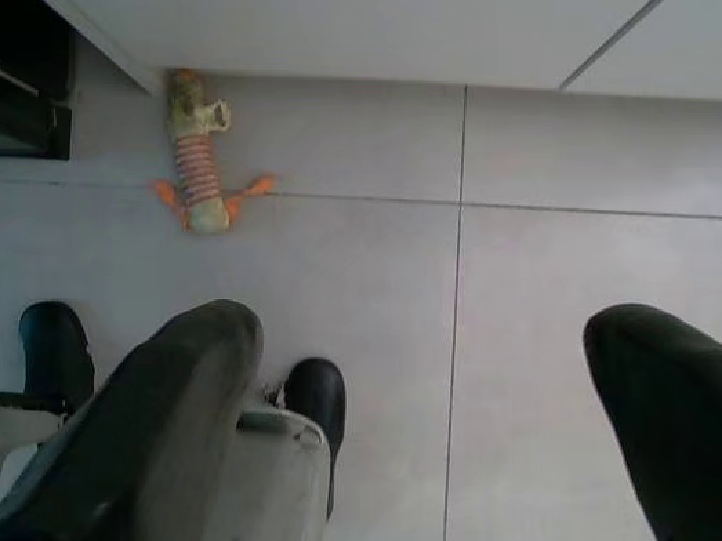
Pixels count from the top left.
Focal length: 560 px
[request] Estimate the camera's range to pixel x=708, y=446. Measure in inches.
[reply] 2.6 inches
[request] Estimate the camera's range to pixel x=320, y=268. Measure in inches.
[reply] 25.6 inches
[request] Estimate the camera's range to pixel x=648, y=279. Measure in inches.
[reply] 25.3 inches
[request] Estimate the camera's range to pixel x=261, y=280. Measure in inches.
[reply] 25.5 inches
